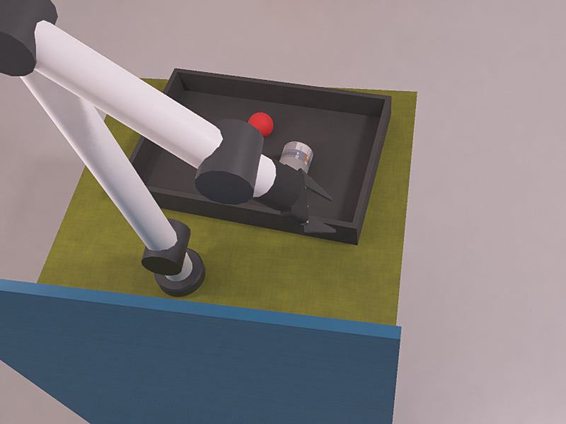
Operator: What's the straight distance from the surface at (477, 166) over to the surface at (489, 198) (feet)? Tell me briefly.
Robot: Estimated: 0.5 feet.
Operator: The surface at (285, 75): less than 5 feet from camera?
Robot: no
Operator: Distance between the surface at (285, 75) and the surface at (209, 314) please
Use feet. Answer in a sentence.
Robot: I get 6.2 feet.
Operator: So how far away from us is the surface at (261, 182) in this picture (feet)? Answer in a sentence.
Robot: That's 3.2 feet.
